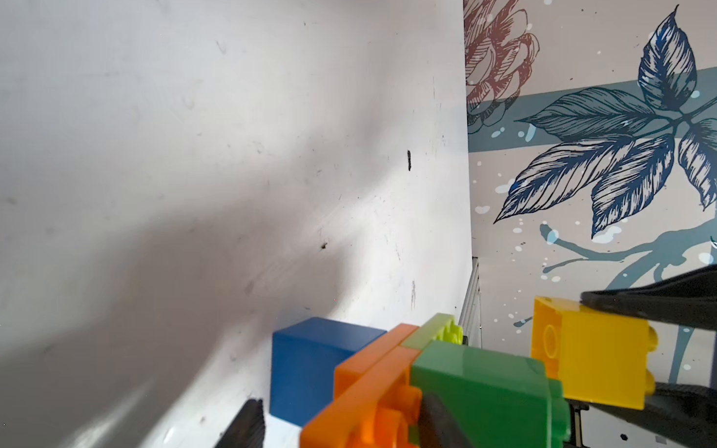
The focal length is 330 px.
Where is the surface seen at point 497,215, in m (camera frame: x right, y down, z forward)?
(0.281, -0.017, 0.691)

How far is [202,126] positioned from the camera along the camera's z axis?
9.7 centimetres

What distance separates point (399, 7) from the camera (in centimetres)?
25.8

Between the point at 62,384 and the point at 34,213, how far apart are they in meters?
0.036

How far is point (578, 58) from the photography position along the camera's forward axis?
0.547 meters

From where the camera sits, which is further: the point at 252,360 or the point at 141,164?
the point at 252,360

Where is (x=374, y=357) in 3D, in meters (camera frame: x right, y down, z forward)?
(0.005, 0.042, 0.111)

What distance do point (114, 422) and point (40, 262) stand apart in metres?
0.042

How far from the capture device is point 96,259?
0.241 feet

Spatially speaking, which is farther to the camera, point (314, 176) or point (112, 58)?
point (314, 176)

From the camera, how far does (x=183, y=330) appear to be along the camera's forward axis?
0.313 feet

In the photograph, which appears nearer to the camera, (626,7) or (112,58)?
(112,58)

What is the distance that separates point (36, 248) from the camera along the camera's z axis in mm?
63

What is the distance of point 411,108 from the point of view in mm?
289

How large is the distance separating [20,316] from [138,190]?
1.34 inches

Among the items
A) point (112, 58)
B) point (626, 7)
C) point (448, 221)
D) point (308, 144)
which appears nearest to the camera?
point (112, 58)

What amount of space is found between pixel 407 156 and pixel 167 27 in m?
0.219

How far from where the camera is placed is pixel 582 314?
0.122 m

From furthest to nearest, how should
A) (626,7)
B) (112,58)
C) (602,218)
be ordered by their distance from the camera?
(602,218), (626,7), (112,58)

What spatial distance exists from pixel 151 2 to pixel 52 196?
0.174ft

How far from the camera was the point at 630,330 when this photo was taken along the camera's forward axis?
120 millimetres

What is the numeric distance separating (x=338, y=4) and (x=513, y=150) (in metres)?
0.550

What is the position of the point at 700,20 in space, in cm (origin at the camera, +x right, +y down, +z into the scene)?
(46.7, -26.1, 48.1)
